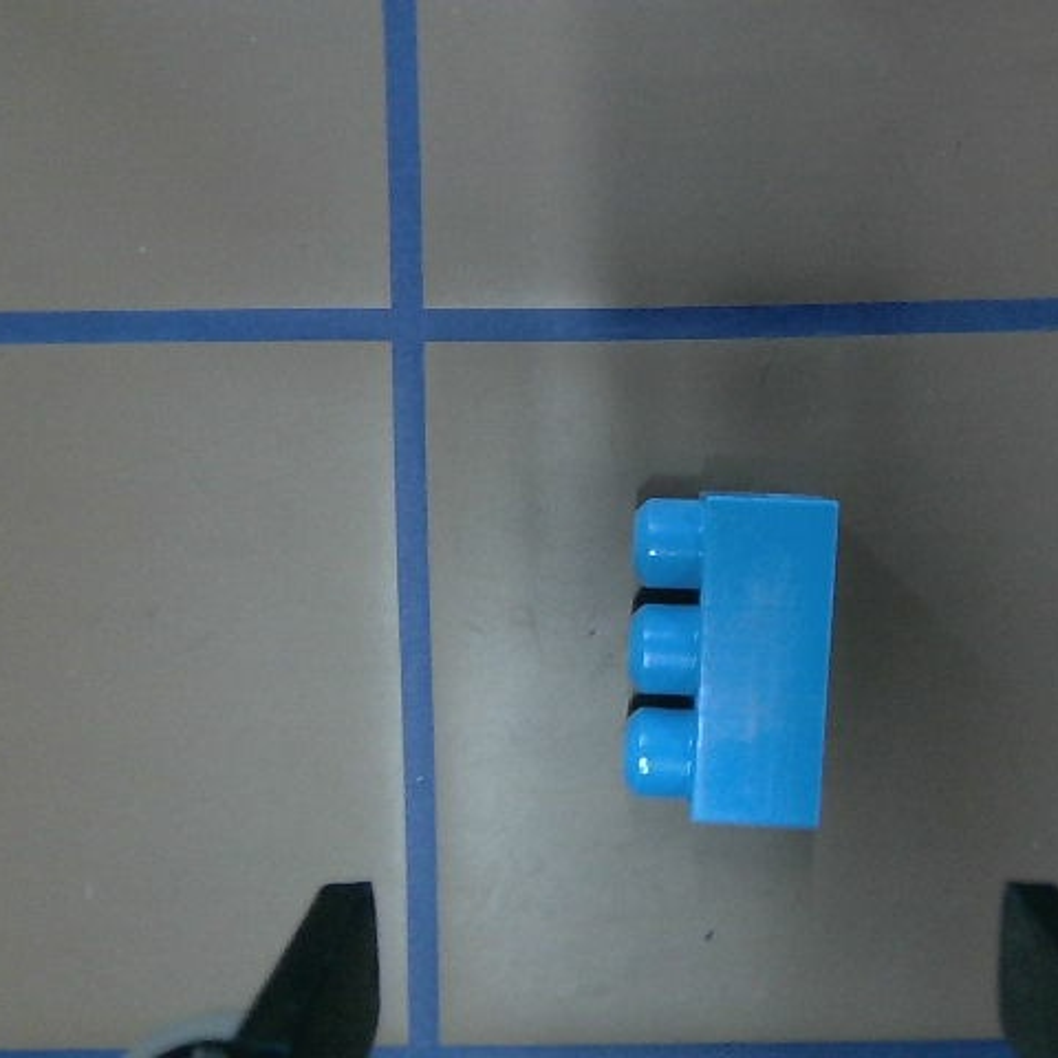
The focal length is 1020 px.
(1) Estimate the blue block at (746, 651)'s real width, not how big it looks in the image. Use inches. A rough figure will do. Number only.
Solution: 2
